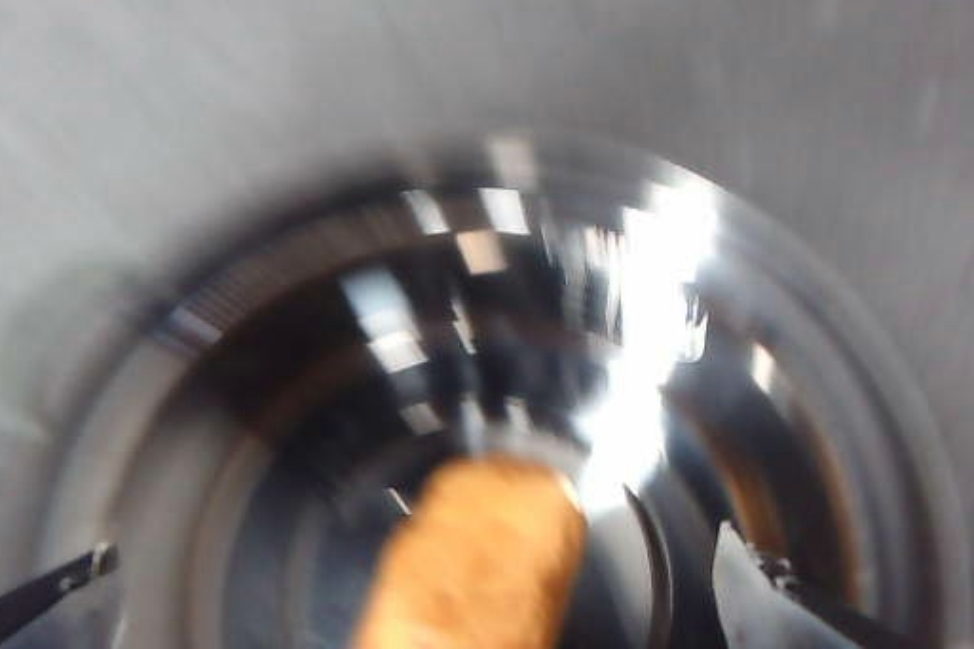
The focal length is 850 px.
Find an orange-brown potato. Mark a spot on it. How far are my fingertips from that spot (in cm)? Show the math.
Where the fingertips would meet: at (426, 568), depth ≈ 13.4 cm
Orange-brown potato: at (456, 634), depth ≈ 23.4 cm
Forward = object depth − fingertip depth = 23.4 − 13.4 = 10.0 cm
Right of the fingertips ≈ 0.8 cm
Down from the fingertips ≈ 3.7 cm
Straight-line distance = √(forward² + right² + down²) = √(10.0² + 0.8² + 3.7²) = 10.7 cm
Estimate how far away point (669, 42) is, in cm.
42.9
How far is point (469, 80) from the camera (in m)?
0.439
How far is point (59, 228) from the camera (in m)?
0.437
